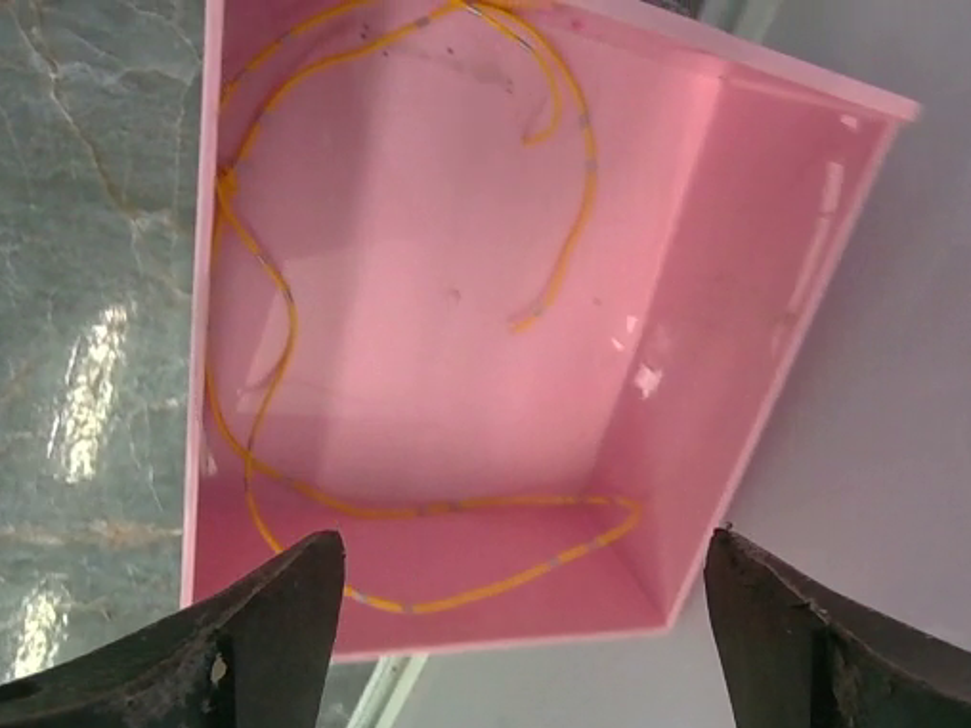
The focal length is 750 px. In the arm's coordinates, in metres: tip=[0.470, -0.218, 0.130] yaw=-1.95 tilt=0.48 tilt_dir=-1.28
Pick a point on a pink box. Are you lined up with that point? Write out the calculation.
Pink box: pixel (392, 192)
Going straight down, the gripper lands at: (386, 339)
Offset right in the picture ≈ 0.006 m
Offset up in the picture ≈ 0.044 m
Picture right, in the arm's axes = (cos(yaw), sin(yaw)) = (cos(-1.95), sin(-1.95)) = (-0.370, -0.929)
Picture up, in the arm's axes = (-sin(yaw), cos(yaw)) = (0.929, -0.370)
Move = offset right × picture right + offset up × picture up = 0.006 × (-0.370, -0.929) + 0.044 × (0.929, -0.370) = (0.039, -0.022) m
New position = tip + move = (0.470, -0.218) + (0.039, -0.022) = (0.509, -0.240) m
Length of the move = √(0.039² + (-0.022)²) = 0.045 m
Lined up (within 0.02 m)? 0.045 ≥ 0.02, so no
